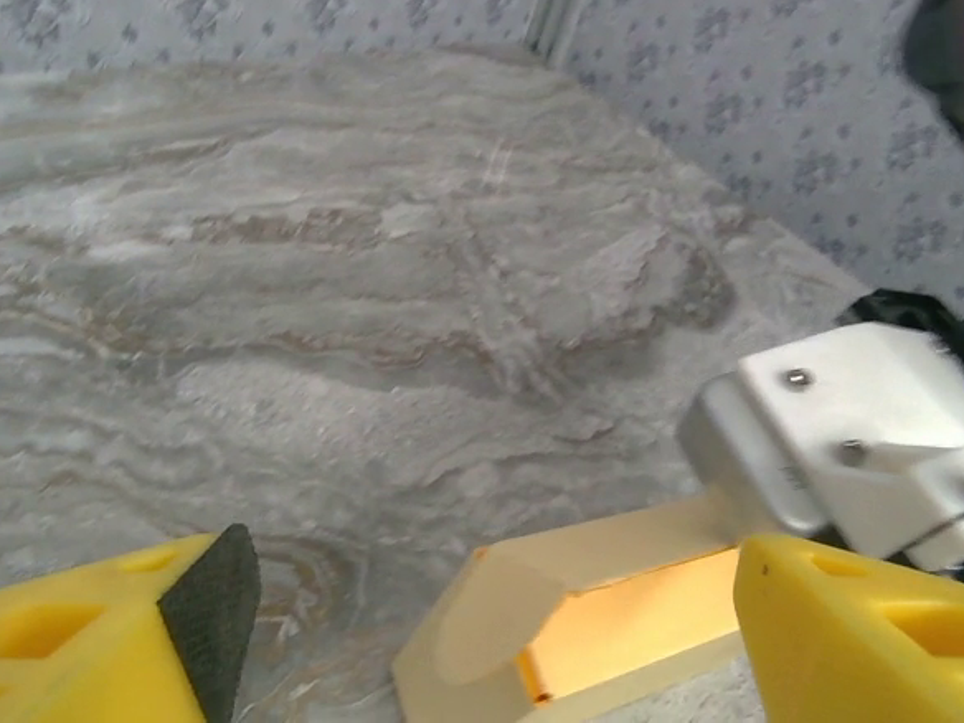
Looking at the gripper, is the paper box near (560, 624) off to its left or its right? Right
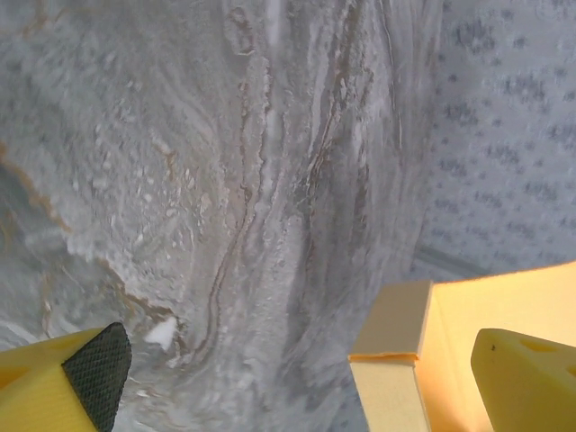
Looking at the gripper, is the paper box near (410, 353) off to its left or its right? Right
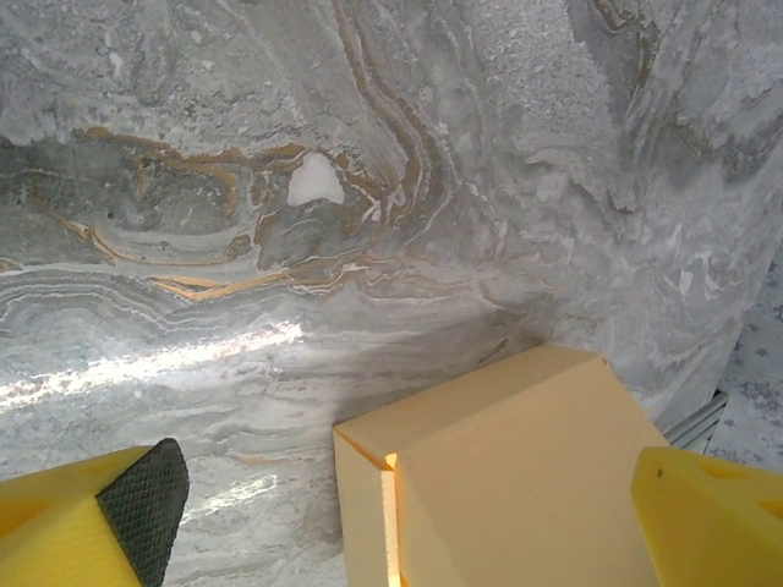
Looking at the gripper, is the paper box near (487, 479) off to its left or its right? Right
